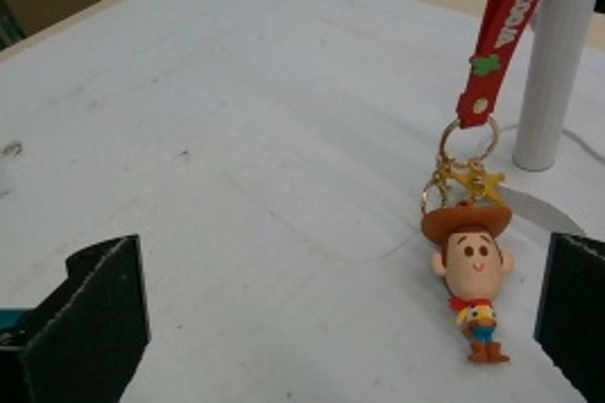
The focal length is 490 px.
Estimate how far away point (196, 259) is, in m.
0.272
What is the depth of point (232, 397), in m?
0.215
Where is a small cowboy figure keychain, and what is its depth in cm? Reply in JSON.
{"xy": [465, 225], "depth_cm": 22.0}
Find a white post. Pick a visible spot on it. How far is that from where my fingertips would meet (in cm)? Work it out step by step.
Where the fingertips would meet: pixel (328, 270), depth ≈ 11.2 cm
White post: pixel (560, 26), depth ≈ 19.8 cm
Ahead = object depth − fingertip depth = 19.8 − 11.2 = 8.6 cm
Right of the fingertips ≈ 10.1 cm
Down from the fingertips ≈ -9.4 cm
Total distance = √(ahead² + right² + down²) = √(8.6² + 10.1² + (-9.4)²) = 16.3 cm
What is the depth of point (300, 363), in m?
0.219
